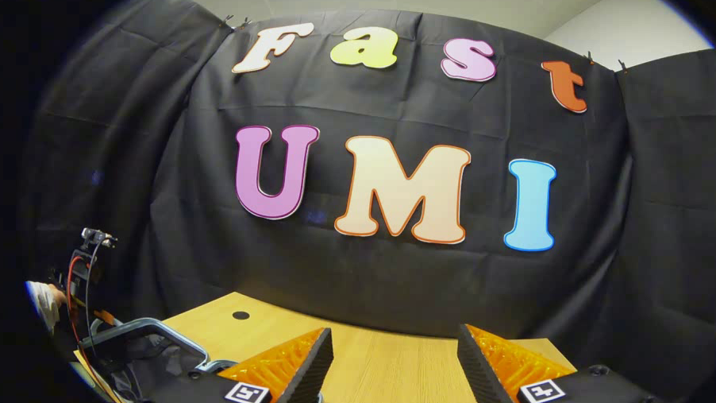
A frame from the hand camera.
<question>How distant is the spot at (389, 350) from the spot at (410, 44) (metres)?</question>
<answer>1.158 metres</answer>
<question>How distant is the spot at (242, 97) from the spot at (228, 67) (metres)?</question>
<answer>0.259 metres</answer>
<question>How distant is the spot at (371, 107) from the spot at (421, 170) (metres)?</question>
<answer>0.277 metres</answer>
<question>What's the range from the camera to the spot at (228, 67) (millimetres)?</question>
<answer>839 millimetres</answer>
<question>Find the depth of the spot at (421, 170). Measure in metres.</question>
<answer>0.698 metres</answer>
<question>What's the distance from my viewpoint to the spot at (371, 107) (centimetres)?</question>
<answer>74.4 centimetres</answer>
